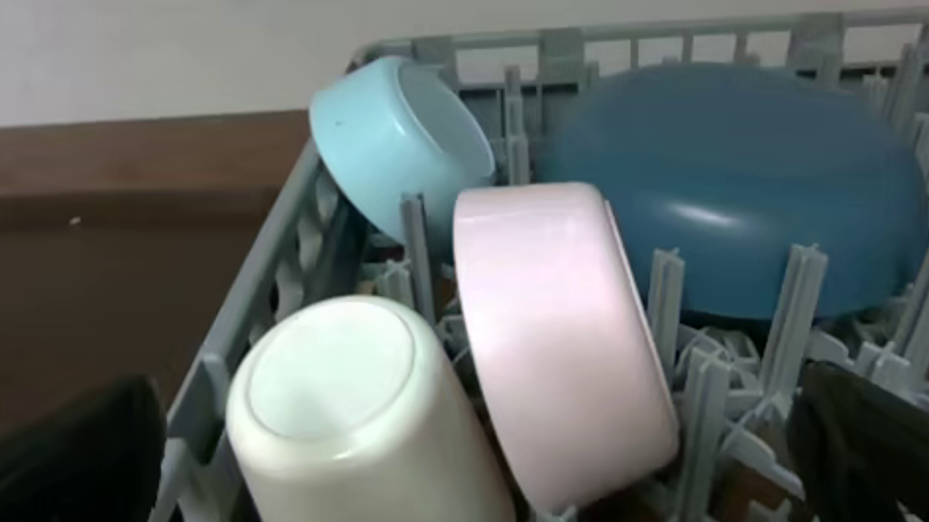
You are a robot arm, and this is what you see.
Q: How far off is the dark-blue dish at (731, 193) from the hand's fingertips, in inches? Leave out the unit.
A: 8.5
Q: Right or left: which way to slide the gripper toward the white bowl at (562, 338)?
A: right
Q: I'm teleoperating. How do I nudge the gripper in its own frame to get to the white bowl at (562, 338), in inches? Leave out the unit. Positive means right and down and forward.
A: [1.0, 1.6, 2.9]
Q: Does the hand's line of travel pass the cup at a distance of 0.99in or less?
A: no
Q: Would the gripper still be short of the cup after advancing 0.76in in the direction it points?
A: yes
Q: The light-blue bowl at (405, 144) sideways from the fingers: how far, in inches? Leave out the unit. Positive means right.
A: -1.3
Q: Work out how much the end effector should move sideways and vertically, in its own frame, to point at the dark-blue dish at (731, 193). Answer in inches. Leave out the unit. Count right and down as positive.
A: [4.4, 1.7]
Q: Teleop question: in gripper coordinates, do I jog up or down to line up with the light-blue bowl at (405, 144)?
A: down
